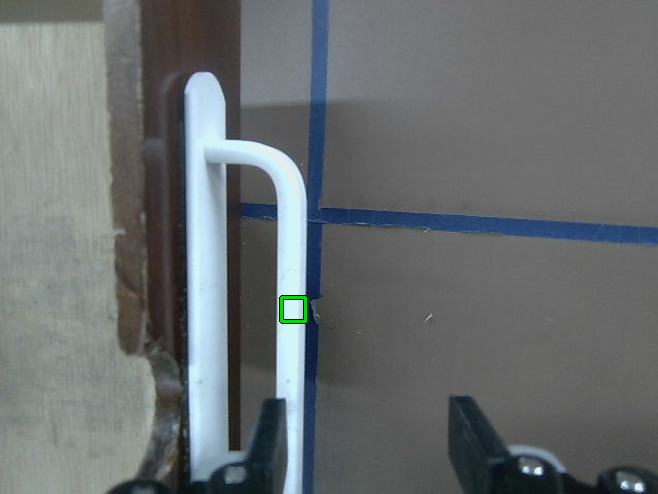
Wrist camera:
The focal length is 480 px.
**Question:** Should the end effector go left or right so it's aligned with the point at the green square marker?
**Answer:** left

